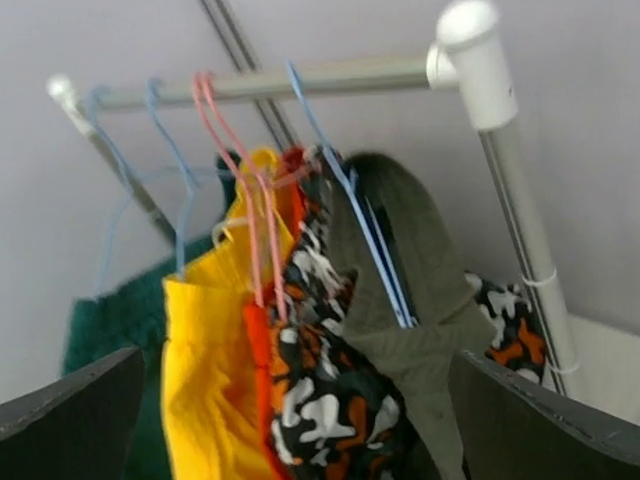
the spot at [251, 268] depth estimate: 553mm
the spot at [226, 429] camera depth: 437mm
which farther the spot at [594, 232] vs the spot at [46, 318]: The spot at [46, 318]
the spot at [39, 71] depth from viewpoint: 657mm
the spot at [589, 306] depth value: 716mm
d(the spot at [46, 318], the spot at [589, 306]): 730mm
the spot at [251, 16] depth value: 775mm
